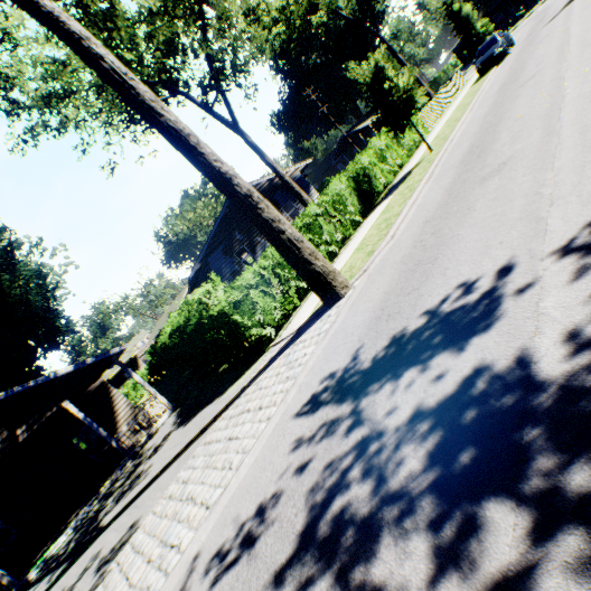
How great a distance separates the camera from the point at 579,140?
20.2ft

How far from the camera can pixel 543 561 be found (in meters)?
2.03

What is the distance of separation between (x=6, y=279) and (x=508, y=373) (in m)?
27.0

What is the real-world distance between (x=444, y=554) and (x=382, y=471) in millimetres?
1087

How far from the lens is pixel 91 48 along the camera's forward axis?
8212 millimetres

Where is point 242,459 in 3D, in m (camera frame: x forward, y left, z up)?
(6.23, 0.95, -2.94)

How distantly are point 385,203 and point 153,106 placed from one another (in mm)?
10037

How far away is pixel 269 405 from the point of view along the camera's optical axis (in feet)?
24.0

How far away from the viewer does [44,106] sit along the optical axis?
13.6 m

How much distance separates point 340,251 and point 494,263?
34.2ft

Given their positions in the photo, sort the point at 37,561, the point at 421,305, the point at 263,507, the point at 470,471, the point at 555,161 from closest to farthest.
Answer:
the point at 470,471 < the point at 263,507 < the point at 421,305 < the point at 555,161 < the point at 37,561

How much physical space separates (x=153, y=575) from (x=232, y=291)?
26.2 ft

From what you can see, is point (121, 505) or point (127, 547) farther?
point (121, 505)

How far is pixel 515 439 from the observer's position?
9.07 feet

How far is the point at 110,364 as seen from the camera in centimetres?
1722

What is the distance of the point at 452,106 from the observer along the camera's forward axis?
25362mm

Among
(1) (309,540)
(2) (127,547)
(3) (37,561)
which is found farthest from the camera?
(3) (37,561)

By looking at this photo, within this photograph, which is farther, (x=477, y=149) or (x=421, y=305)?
(x=477, y=149)

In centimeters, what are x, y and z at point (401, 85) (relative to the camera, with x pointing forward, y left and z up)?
(1585, -452, 891)

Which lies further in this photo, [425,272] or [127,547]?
[127,547]

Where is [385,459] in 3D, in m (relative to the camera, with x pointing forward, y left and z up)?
(3.63, -0.93, -1.70)

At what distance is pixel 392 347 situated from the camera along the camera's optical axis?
211 inches

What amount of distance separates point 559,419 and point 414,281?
4246 millimetres
